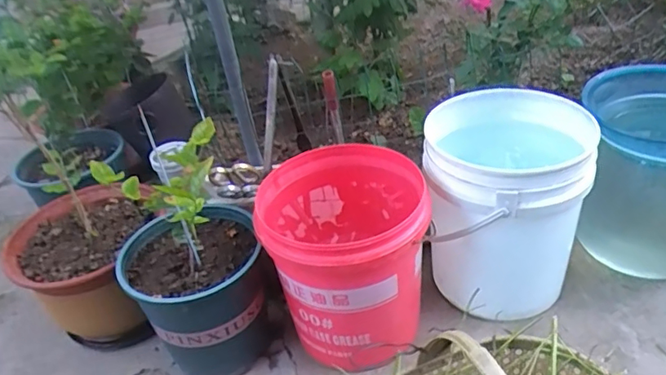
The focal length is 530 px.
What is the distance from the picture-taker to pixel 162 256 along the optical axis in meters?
1.00

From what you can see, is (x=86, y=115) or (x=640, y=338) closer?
(x=640, y=338)

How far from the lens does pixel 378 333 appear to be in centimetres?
94.6

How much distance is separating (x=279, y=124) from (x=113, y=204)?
0.54 metres

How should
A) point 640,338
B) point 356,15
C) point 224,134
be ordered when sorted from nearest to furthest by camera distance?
1. point 640,338
2. point 356,15
3. point 224,134

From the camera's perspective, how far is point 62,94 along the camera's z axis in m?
1.36

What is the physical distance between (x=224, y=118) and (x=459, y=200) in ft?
2.73

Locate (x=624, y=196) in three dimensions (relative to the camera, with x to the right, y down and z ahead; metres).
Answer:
(0.555, 0.018, 1.007)

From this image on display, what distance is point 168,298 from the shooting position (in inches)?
34.26

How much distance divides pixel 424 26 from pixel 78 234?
1509mm

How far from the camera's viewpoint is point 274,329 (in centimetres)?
115.8

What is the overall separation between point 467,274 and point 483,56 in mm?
491

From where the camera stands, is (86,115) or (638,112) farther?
(86,115)

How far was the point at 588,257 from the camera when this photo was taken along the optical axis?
3.741 ft

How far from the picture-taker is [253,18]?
1921mm

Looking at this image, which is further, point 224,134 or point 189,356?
point 224,134

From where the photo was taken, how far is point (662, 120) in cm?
109.2

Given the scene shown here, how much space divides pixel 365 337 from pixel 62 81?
97.9 centimetres

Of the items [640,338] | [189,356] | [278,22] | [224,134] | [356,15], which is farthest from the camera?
[278,22]

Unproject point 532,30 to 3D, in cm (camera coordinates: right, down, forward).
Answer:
(43.8, -34.5, 116.1)

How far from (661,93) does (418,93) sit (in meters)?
0.66

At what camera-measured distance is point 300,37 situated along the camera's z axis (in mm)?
2039

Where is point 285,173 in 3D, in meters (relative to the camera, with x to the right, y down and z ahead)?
(-0.092, -0.027, 1.014)
